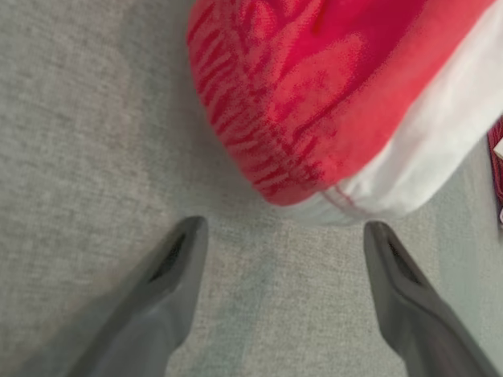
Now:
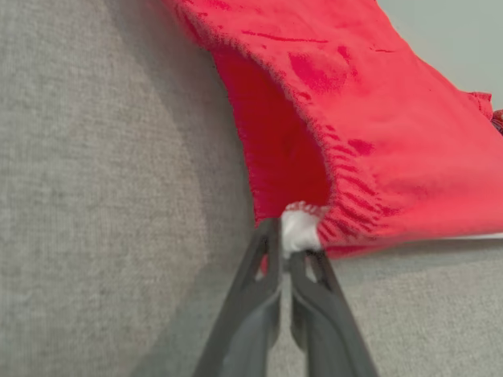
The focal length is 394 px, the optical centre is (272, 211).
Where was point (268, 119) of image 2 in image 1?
out of view
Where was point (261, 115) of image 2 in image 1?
out of view
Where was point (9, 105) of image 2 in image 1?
out of view
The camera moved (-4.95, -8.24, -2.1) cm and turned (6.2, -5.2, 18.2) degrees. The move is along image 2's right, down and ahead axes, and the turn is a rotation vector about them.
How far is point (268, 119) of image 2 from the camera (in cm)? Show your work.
In image 1: out of view, so can't triangulate
Depth ≈ 14.1 cm
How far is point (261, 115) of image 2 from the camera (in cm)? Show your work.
In image 1: out of view, so can't triangulate
Depth ≈ 14.2 cm
